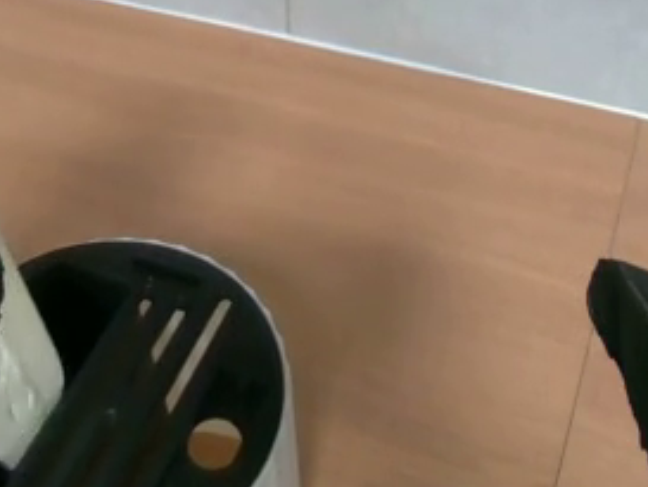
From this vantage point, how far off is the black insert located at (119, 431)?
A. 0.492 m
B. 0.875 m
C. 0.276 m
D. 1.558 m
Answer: C. 0.276 m
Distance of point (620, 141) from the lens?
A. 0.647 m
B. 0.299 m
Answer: A. 0.647 m
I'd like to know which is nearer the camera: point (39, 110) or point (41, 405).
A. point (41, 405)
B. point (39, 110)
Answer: A. point (41, 405)
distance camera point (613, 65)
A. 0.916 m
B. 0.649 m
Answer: B. 0.649 m
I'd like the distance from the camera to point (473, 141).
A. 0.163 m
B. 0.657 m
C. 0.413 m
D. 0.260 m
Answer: B. 0.657 m
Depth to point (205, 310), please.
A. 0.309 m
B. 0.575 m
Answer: A. 0.309 m
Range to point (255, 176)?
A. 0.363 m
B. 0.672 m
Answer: B. 0.672 m
